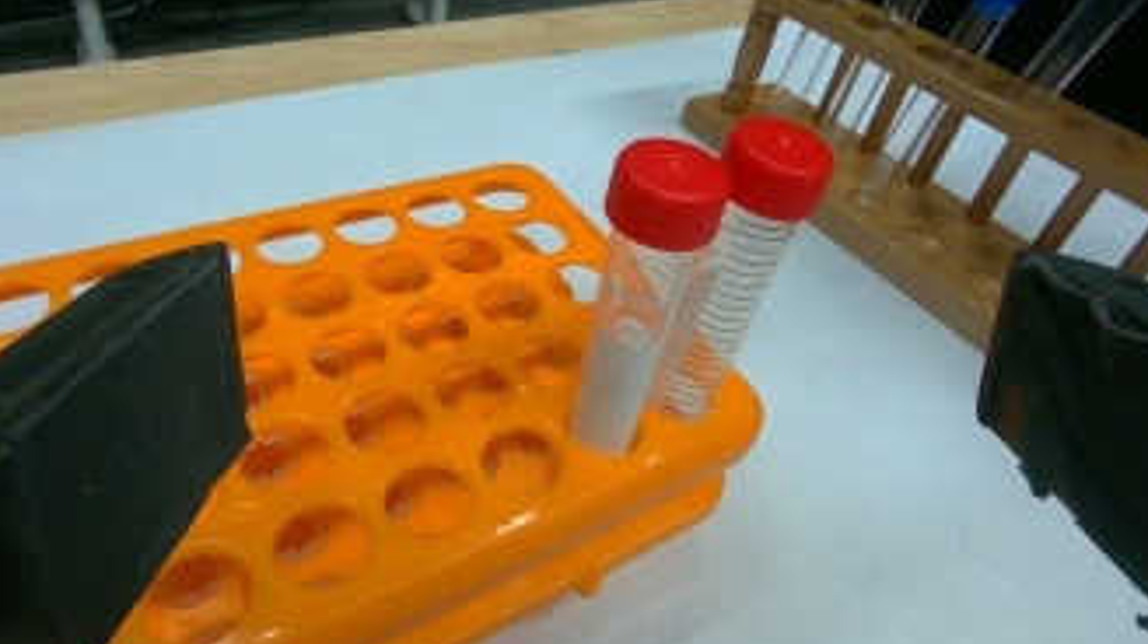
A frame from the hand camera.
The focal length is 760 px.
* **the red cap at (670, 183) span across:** 0.020 m
